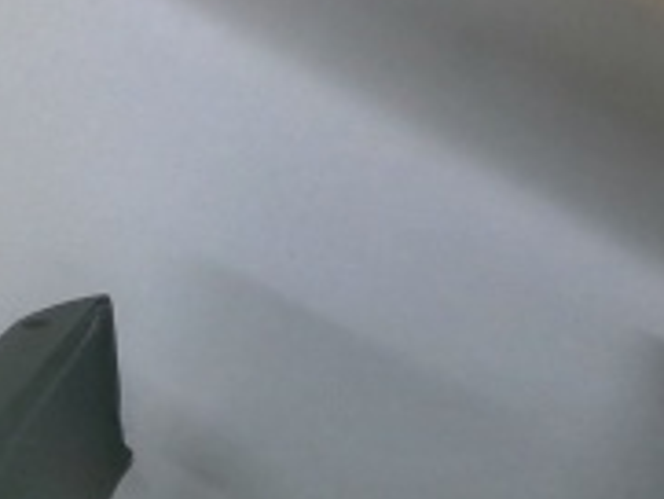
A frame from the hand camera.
(1) How much distance separates the camera from the point at x=298, y=27 in inches? No need to be exact.
Solution: 5
(2) Compute the depth of the point at x=108, y=210 in camera coordinates. Report lengths in inches. No need to be exact.
Solution: 5
(3) Report the depth value at the point at x=258, y=177. Report lengths in inches. No need to be exact.
Solution: 5
(4) Please estimate how far the point at x=108, y=210 lies from the point at x=258, y=177. Report lengths in inches. No need to be exact.
Solution: 1
(5) Which has more distance from the camera: the point at x=31, y=89 or the point at x=515, y=486?
Solution: point at x=31, y=89
(6) What's the camera's distance to the point at x=218, y=288 in inches? No need to be exact.
Solution: 5
